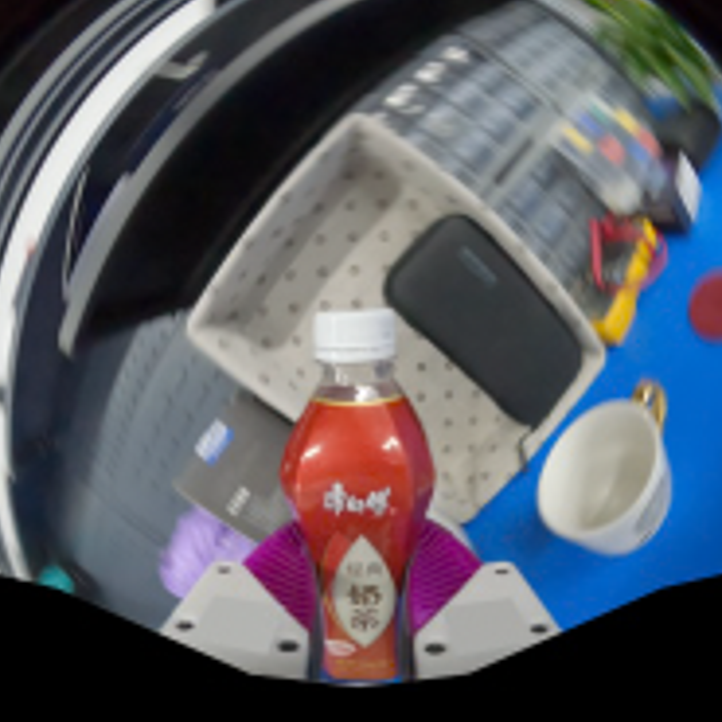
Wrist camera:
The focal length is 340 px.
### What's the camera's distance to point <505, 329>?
28.7 cm

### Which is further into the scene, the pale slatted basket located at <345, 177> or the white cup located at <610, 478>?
the pale slatted basket

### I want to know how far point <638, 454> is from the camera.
16.6 cm

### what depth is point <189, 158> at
23.4 cm

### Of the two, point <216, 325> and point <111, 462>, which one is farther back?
point <111, 462>

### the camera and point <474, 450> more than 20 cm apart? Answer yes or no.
yes

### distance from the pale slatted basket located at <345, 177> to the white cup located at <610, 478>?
36.7 cm

